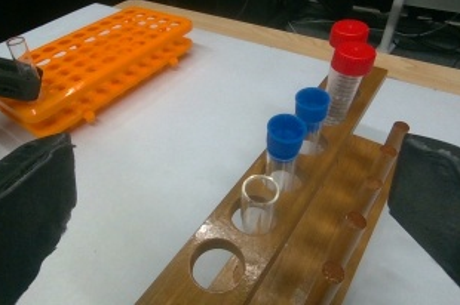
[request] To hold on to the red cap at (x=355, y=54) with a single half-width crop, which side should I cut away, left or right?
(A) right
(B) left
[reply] B
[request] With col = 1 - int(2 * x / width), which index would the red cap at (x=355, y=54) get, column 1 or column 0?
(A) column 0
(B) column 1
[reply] A
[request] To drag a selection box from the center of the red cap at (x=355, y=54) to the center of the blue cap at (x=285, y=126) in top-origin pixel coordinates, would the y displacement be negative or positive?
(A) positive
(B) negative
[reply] A
